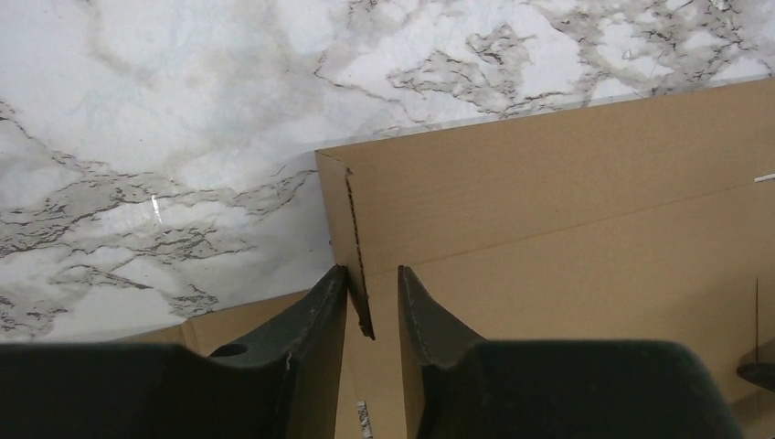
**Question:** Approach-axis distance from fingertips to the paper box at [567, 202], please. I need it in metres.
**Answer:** 0.06 metres.

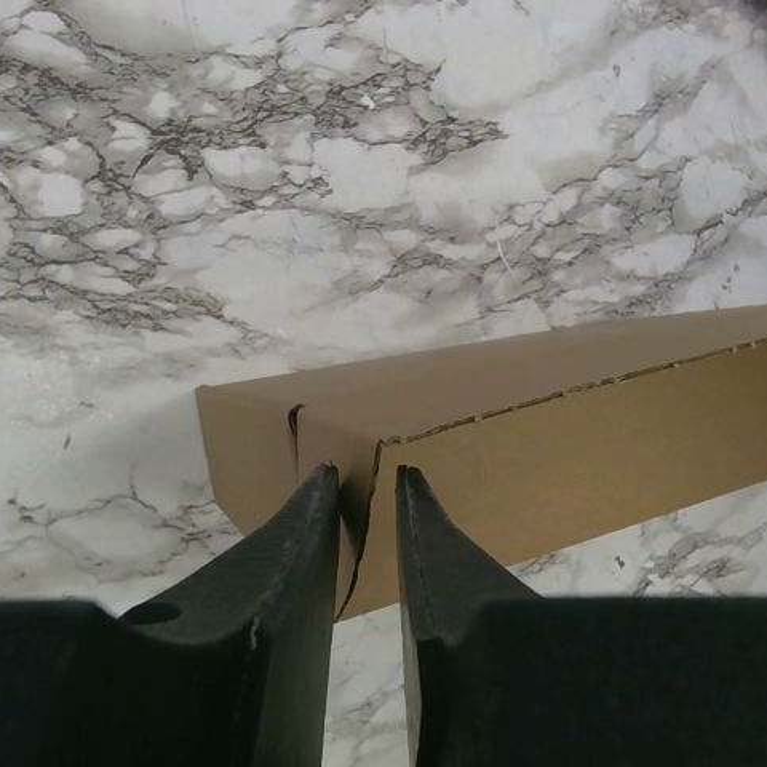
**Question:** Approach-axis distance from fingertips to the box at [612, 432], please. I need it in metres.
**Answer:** 0.05 metres.

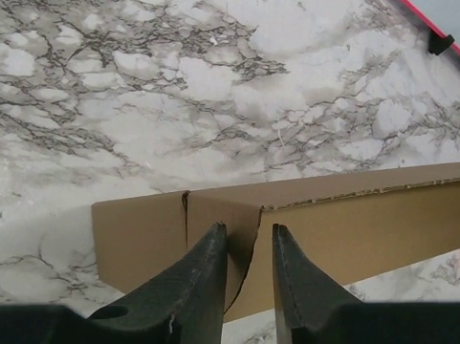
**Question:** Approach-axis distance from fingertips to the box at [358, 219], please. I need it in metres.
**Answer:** 0.05 metres.

